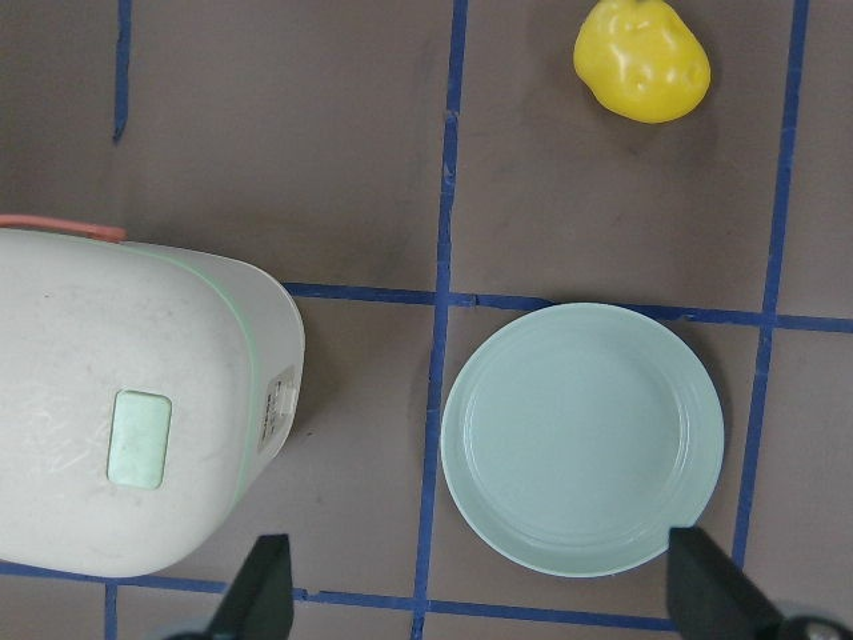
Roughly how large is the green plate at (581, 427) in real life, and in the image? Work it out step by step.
True size ≈ 20.3 cm
Edge pixels: (441, 440), (723, 440)
Size in the image = 723 - 441 = 282 px
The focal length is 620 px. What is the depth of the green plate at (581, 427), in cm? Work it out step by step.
Depth = focal length × true size / size in the image = 620 × 20.3 / 282 = 44.6 cm
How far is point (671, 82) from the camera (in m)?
0.392
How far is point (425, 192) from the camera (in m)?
0.452
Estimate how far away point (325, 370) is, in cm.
46.7
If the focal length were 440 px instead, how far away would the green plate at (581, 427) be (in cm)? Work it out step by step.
Depth = focal length × true size / size in the image = 440 × 20.3 / 282 = 31.7 cm
